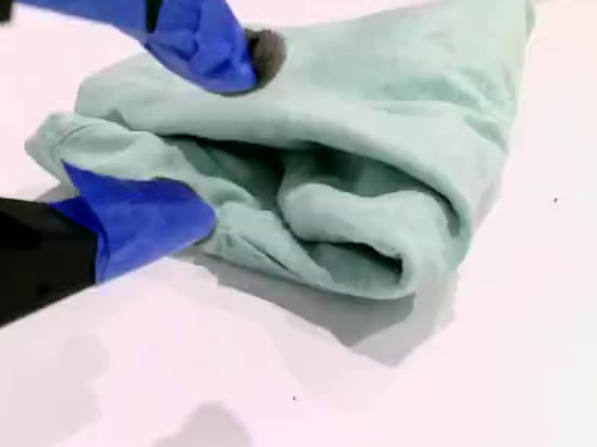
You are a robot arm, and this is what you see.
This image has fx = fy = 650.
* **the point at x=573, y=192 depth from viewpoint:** 7 in
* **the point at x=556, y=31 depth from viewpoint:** 11 in
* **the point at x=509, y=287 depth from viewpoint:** 6 in
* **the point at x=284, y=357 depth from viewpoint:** 6 in
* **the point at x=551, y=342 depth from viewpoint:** 6 in
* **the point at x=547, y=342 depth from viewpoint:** 6 in
